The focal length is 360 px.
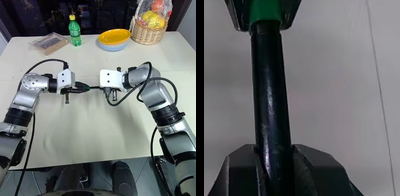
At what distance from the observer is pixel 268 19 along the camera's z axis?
107 mm

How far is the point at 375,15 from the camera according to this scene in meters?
0.298

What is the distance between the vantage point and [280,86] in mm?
102

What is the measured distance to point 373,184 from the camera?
259 mm

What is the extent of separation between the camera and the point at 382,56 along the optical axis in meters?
0.291

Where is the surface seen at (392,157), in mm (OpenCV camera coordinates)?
(63, 43, 273)

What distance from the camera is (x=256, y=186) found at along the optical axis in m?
0.072

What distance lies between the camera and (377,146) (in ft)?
0.873

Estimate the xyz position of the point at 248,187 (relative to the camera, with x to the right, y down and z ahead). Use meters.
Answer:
(-0.011, 0.018, 0.071)

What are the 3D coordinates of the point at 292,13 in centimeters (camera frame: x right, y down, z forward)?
(-0.3, -2.5, 11.1)

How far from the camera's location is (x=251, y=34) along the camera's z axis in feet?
0.357

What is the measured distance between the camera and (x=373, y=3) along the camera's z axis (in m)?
0.301
